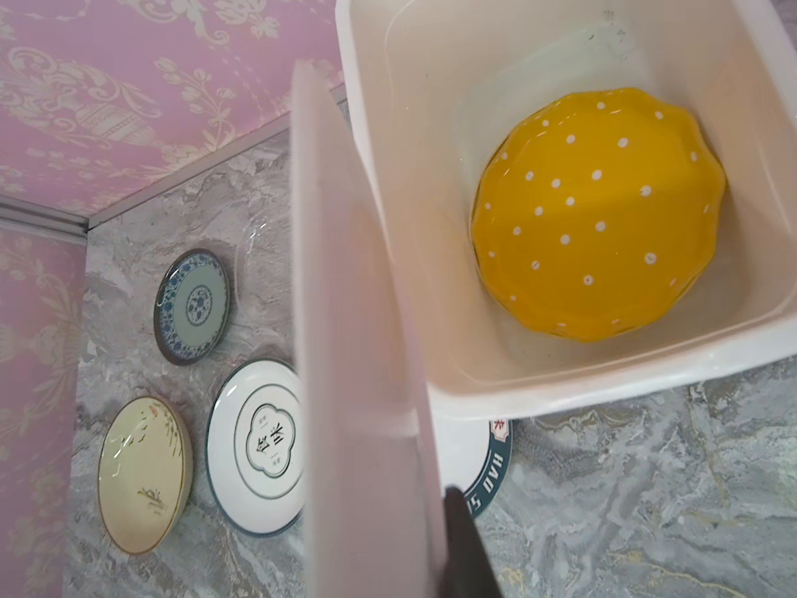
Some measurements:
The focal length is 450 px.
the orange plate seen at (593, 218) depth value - 368 mm
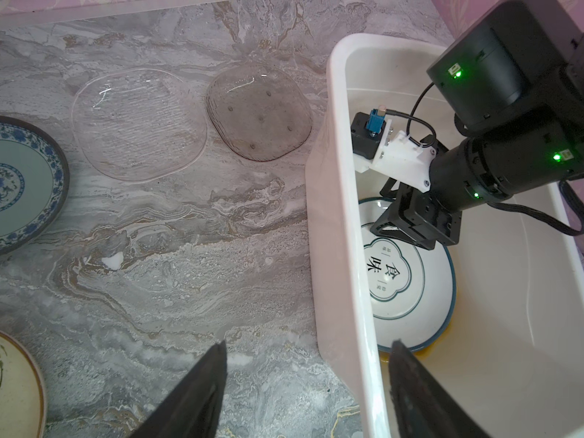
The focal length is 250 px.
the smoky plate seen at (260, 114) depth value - 376 mm
